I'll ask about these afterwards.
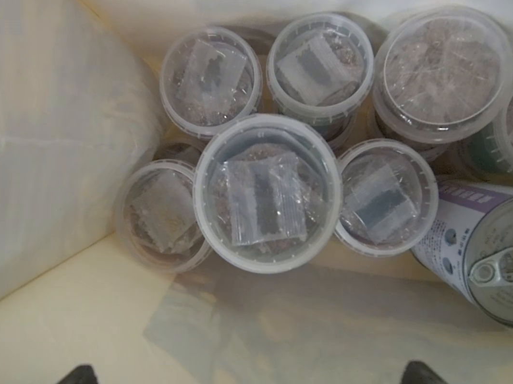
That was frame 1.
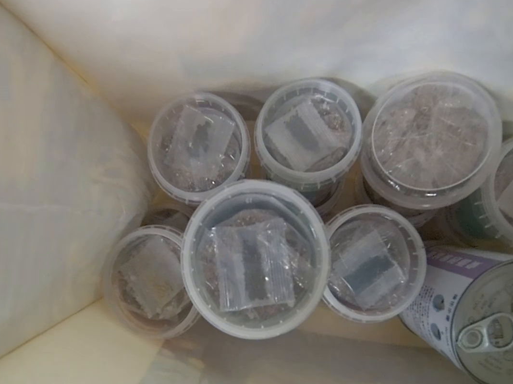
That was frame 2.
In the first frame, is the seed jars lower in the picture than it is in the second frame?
no

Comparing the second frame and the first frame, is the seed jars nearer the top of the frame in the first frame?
yes

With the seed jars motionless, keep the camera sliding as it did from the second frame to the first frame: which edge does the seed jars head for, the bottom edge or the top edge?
the top edge

